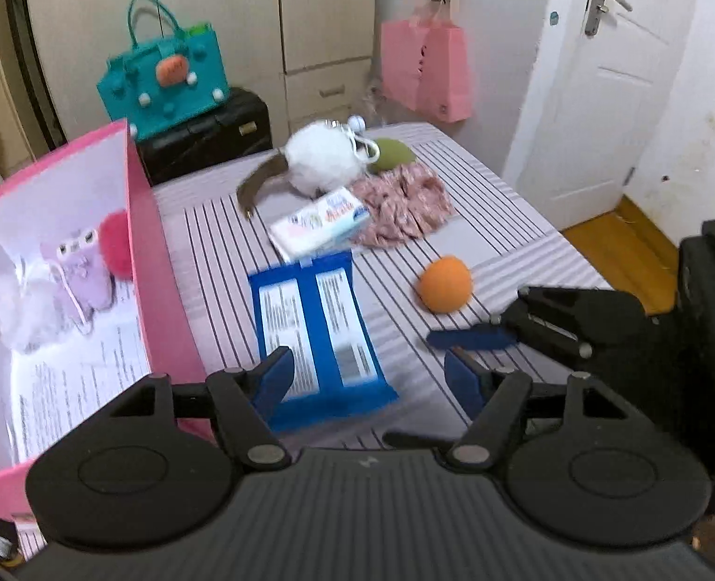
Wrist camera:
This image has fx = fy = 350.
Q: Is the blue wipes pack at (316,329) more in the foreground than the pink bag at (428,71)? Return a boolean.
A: True
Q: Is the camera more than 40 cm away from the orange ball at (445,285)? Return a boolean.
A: False
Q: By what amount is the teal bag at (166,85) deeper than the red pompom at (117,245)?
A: 34 cm
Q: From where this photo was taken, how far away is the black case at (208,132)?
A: 73 cm
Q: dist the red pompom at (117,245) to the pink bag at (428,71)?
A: 86 cm
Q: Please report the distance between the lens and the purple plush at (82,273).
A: 23 cm
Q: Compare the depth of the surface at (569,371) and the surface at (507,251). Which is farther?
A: The surface at (507,251)
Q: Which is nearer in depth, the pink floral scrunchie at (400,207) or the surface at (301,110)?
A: The pink floral scrunchie at (400,207)
